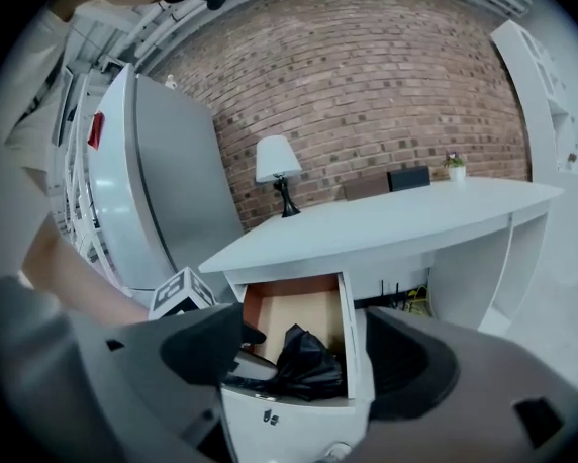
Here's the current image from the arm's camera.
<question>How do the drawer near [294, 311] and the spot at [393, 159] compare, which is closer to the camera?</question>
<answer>the drawer near [294, 311]</answer>
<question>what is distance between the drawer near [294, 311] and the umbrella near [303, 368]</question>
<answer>21.2 centimeters</answer>
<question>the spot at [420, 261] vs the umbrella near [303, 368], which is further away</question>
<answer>the spot at [420, 261]</answer>
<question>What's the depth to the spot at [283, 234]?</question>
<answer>43.8 centimeters</answer>
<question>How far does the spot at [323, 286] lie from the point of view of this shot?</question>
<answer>43.5 centimeters</answer>
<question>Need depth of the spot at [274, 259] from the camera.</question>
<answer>29.1 centimeters</answer>
